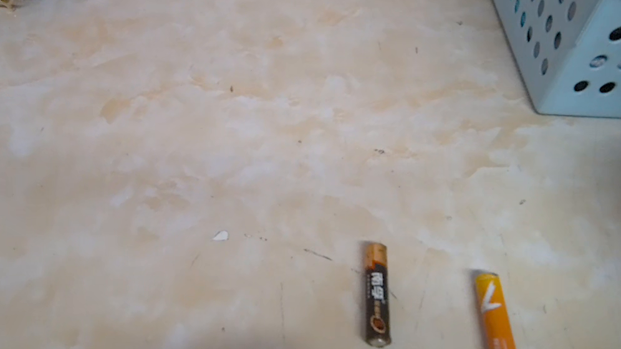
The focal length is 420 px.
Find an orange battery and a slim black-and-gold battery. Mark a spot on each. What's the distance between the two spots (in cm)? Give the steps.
Orange battery: pixel (491, 300), depth: about 18.1 cm
Slim black-and-gold battery: pixel (378, 336), depth: about 17.2 cm
Difference in the image plane: about 5.2 cm
Depth difference = 18.1 - 17.2 = 0.9 cm
Straight-line distance = sqrt(difference in the image plane^2 + depth difference^2) = sqrt(5.2^2 + 0.9^2) = 5.3 cm
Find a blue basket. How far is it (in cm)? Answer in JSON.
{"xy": [611, 30], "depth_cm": 20.5}
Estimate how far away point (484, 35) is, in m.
0.299
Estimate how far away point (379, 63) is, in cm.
28.1
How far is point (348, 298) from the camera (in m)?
0.190
